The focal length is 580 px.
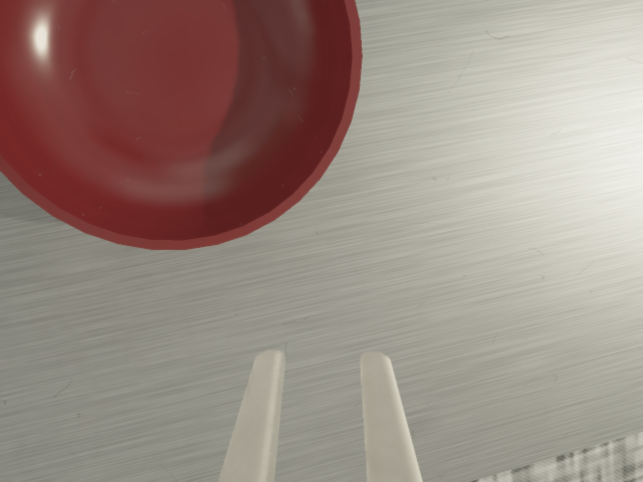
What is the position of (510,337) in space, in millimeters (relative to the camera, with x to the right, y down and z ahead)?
(78, 40, 238)

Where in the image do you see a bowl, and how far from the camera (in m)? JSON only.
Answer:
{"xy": [174, 111], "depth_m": 0.181}

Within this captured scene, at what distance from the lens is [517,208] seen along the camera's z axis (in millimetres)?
221

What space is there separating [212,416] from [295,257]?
2.72 inches

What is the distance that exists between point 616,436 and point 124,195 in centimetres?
23.9

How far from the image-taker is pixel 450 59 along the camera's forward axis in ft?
0.653

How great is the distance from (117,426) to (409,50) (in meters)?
0.169

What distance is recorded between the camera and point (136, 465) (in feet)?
0.713

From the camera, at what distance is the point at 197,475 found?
0.736 ft

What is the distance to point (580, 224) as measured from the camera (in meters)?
0.229

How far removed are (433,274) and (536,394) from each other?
0.254ft

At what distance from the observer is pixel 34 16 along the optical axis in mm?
161

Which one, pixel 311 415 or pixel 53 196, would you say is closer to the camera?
pixel 53 196

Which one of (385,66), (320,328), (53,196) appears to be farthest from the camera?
(320,328)

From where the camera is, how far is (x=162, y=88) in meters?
0.178

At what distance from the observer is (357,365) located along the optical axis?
22.6 centimetres

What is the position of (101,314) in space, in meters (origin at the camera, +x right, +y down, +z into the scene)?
(-0.075, 0.025, 0.198)

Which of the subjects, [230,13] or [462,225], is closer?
[230,13]
